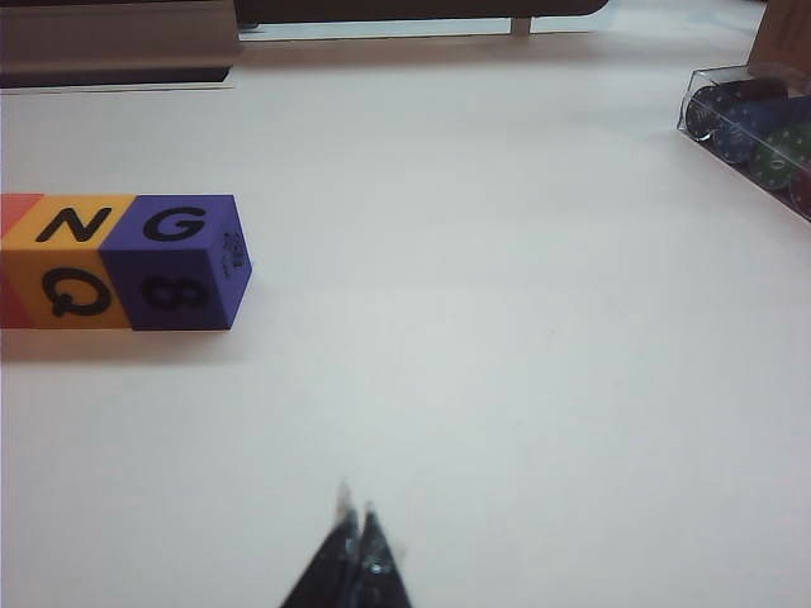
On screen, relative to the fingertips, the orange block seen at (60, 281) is higher.
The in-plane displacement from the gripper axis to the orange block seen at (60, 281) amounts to 17 centimetres left and 6 centimetres down.
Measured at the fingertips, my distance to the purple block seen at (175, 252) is 21 centimetres.
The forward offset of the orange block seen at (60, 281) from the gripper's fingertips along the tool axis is 18 centimetres.
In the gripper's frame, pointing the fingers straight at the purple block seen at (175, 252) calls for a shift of 10 centimetres left and 4 centimetres down.
